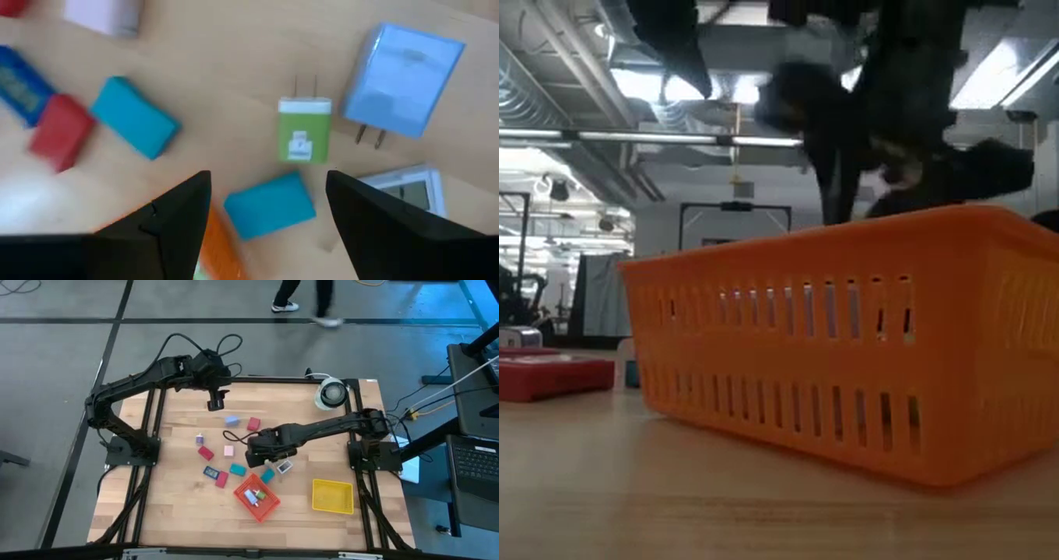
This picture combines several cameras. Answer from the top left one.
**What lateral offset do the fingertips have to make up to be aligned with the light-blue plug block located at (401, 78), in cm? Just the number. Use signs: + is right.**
7.5

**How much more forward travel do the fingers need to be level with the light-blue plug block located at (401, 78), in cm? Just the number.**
4.7

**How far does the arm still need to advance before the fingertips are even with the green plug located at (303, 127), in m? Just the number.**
0.048

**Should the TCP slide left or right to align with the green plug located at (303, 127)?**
right

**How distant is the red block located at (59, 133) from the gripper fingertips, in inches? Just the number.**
7.6

